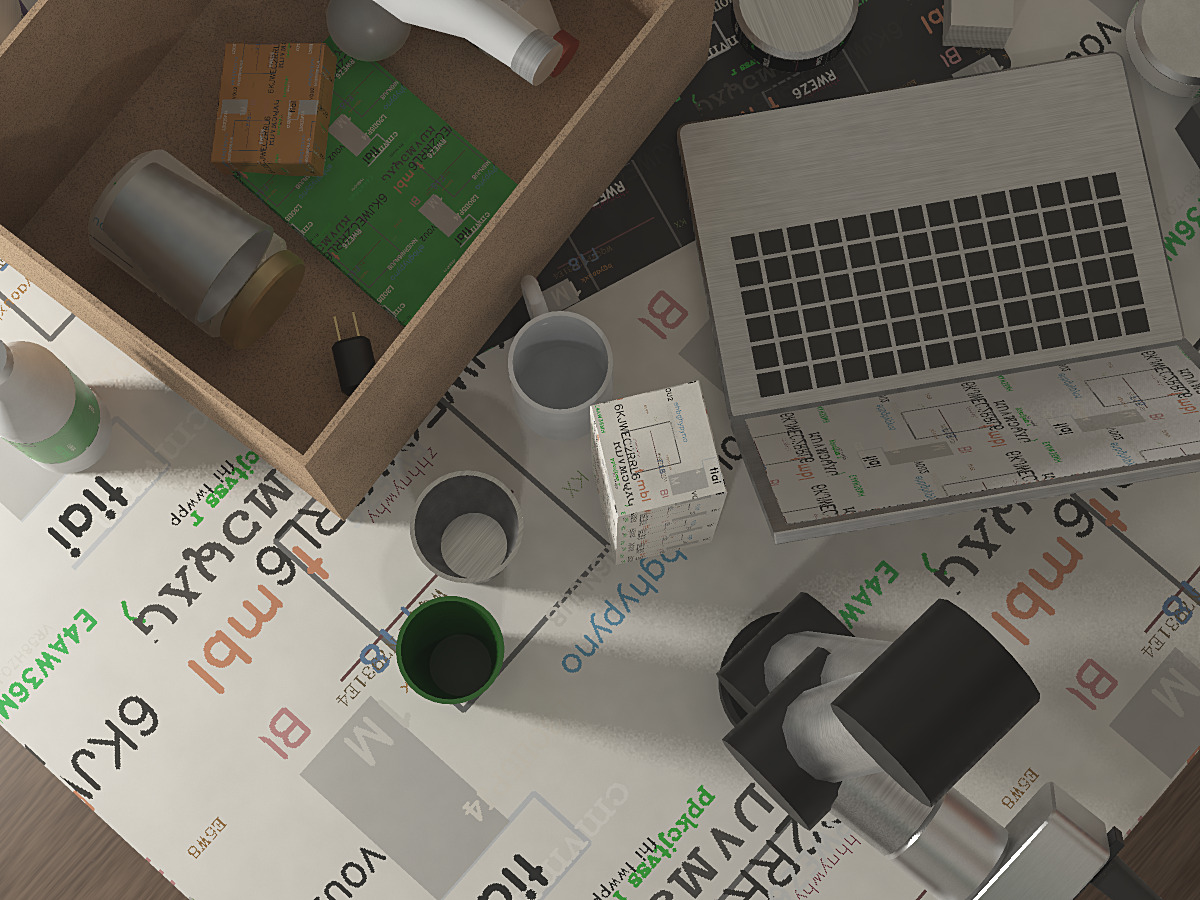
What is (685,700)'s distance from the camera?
160.6cm

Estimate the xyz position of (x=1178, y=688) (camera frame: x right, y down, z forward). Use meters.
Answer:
(0.378, 0.156, 1.607)

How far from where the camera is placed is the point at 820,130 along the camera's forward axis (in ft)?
5.436

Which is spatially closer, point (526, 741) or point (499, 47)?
point (499, 47)

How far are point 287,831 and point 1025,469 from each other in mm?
528

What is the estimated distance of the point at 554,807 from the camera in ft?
5.230

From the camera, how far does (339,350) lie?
5.307 feet

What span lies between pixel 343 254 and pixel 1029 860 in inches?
24.52

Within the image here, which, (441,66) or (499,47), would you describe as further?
(441,66)

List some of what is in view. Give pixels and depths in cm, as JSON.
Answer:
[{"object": "box", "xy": [274, 108], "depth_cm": 163.1}, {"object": "laptop", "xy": [941, 297], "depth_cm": 163.7}]

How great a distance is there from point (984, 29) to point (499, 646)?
0.532 meters

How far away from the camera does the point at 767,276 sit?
5.376 ft

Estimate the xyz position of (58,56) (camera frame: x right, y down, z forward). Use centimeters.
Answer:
(-33.5, -24.4, 152.1)

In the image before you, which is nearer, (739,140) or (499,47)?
(499,47)

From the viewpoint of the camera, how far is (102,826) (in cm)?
225.3

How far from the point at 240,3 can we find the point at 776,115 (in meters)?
0.375

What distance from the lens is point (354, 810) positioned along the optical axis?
1594mm

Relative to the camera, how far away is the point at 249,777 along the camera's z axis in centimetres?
159.8
